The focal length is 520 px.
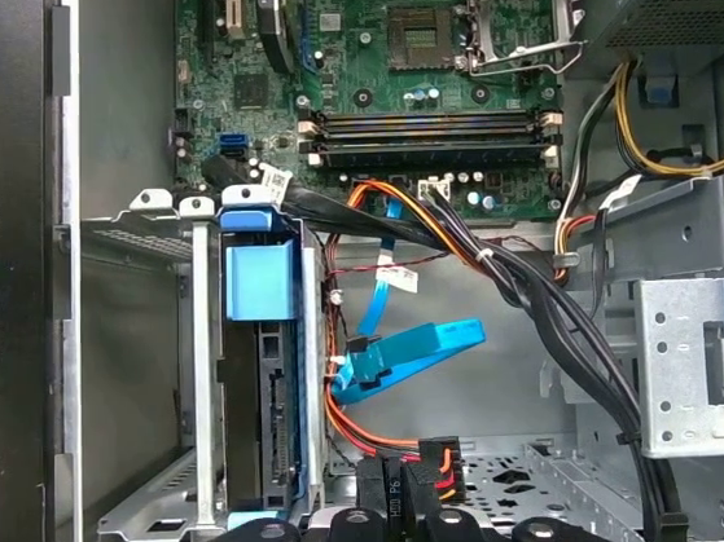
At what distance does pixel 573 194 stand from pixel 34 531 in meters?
0.309

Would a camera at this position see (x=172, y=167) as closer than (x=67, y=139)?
No

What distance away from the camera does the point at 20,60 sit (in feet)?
0.559

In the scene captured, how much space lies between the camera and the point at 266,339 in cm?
18.6

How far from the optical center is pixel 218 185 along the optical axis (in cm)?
27.9

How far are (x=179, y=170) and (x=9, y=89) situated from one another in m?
0.156

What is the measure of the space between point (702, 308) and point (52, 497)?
226mm

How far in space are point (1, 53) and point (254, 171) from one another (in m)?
0.155

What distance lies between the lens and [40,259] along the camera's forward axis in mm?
166

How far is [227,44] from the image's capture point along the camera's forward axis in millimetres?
333

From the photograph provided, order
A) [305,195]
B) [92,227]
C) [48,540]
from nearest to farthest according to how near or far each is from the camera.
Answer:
1. [48,540]
2. [92,227]
3. [305,195]

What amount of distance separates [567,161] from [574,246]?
0.066 m

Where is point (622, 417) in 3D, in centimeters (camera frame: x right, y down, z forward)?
(10.5, 5.9, 20.4)

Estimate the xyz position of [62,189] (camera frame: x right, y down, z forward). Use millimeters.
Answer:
(-101, -28, 173)

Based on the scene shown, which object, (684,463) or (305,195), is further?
(305,195)

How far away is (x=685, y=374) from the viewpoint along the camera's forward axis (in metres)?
0.173

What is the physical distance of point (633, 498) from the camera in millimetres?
240

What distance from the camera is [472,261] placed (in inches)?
10.55

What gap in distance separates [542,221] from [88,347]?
26.8 cm

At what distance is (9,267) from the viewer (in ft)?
0.542

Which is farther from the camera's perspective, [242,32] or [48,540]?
[242,32]

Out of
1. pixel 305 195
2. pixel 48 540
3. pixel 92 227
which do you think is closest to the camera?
pixel 48 540

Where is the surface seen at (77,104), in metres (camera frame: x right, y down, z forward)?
(-0.098, -0.057, 0.177)
